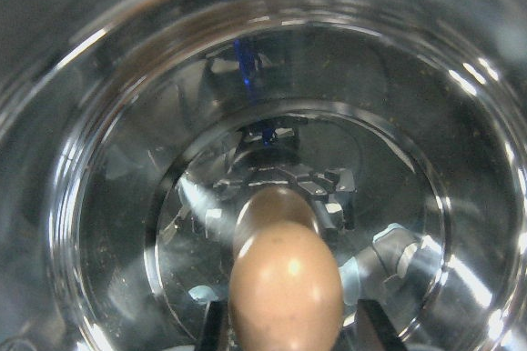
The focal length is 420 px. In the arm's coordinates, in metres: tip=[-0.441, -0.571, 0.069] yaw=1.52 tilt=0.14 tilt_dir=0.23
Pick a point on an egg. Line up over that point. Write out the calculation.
Egg: pixel (286, 295)
Where the gripper would land: (291, 324)
Error right in the image: about -0.004 m
Error up in the image: about 0.027 m
Image right, in the arm's axes = (cos(yaw), sin(yaw)) = (cos(1.52), sin(1.52)) = (0.051, 0.999)
Image up, in the arm's axes = (-sin(yaw), cos(yaw)) = (-0.999, 0.051)
Move = error right * image right + error up * image up = -0.004 * (0.051, 0.999) + 0.027 * (-0.999, 0.051) = (-0.027, -0.003) m
Goal = tip + move = (-0.441, -0.571) + (-0.027, -0.003) = (-0.468, -0.574) m
Distance to move = sqrt((-0.027)^2 + (-0.003)^2) = 0.027 m
Lined up to begin with (within 0.02 m)? 0.027 >= 0.02, so no
